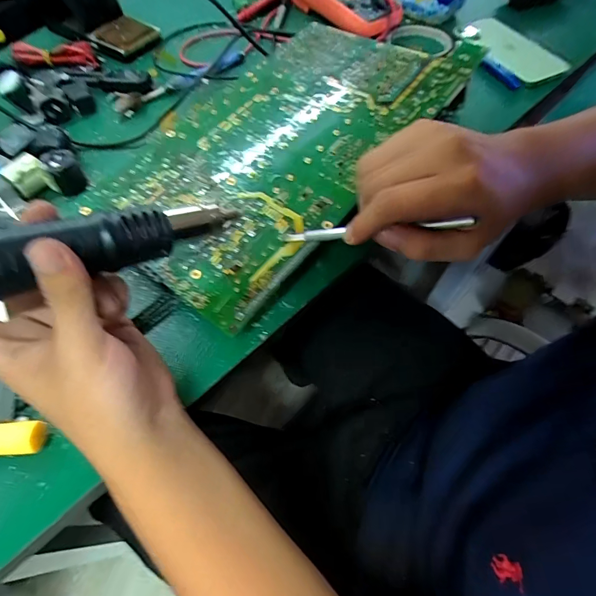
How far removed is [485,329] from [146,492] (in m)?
0.460

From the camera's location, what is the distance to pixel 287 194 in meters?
0.300

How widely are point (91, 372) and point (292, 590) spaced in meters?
0.182

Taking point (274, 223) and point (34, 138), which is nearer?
point (274, 223)

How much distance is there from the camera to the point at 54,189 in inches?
14.12

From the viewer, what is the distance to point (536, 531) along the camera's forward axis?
0.200m

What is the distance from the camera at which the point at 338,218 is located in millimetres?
289

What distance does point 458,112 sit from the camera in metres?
0.418

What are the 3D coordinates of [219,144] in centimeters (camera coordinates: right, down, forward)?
(-7.2, -14.1, 33.4)

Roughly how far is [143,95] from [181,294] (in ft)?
1.018

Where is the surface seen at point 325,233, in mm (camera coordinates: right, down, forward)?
(20, -46, 258)

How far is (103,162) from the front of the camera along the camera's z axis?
38.2 cm

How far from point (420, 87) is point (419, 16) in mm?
290

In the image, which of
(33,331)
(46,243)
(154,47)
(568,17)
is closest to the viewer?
(46,243)

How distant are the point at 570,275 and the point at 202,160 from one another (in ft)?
4.533

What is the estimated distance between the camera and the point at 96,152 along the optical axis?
393 mm

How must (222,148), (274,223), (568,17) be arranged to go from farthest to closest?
1. (568,17)
2. (222,148)
3. (274,223)

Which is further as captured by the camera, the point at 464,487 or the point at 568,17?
the point at 568,17

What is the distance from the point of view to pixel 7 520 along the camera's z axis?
223mm

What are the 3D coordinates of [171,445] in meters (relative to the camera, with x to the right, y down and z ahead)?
(-0.072, 0.084, 0.206)

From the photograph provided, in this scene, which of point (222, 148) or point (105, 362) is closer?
point (105, 362)

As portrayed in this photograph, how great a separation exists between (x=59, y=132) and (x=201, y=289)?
262mm

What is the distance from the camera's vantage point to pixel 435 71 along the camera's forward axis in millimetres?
357
